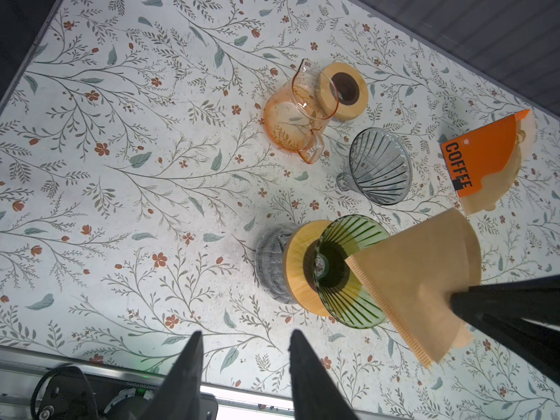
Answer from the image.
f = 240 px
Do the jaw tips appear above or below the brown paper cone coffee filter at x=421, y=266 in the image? below
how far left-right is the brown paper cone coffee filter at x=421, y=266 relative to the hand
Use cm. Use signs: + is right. 12.5
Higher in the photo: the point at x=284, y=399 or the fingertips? the fingertips
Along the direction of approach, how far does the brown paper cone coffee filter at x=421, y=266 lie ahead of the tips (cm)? 6.8
